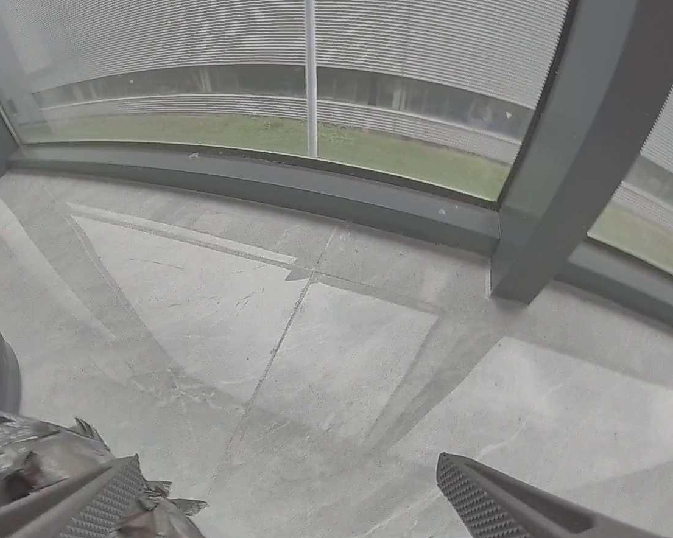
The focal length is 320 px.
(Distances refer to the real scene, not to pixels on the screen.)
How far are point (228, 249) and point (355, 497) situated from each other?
1.308 ft

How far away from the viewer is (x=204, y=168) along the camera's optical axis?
1.881ft

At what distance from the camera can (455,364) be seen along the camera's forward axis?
389 mm

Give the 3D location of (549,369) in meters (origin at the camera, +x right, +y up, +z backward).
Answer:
(0.301, -0.130, -0.390)

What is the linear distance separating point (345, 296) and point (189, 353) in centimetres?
22.8

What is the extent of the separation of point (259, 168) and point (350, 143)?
6.82 inches

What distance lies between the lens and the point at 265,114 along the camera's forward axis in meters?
0.53

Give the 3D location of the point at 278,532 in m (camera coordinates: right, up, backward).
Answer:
(-0.049, -0.262, -0.248)

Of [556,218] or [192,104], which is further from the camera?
[192,104]

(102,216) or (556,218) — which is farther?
(102,216)

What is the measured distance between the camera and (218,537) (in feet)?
0.78

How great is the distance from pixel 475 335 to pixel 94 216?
2.412 ft

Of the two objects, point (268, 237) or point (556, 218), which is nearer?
point (556, 218)

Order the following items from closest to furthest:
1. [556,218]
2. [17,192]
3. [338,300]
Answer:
[556,218] → [338,300] → [17,192]

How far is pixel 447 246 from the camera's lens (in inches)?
20.73

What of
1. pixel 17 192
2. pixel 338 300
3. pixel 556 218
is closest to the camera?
pixel 556 218

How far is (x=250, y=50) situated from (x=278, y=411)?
0.53 metres

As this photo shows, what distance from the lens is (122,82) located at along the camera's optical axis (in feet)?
1.71

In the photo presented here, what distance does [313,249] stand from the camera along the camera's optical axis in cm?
50.4

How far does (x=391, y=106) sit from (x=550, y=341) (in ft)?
1.37

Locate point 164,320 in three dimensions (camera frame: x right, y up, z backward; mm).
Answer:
(-242, -70, -399)

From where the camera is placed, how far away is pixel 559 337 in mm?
424

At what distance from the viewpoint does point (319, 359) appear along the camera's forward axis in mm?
381
